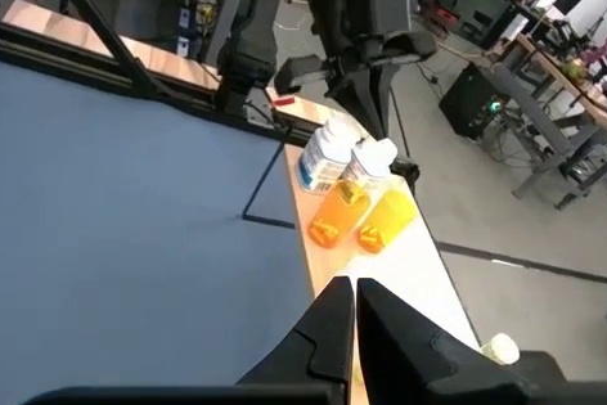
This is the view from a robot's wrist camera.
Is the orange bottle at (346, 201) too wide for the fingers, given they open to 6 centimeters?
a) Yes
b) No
b) No
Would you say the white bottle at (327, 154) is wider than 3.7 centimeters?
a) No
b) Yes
b) Yes
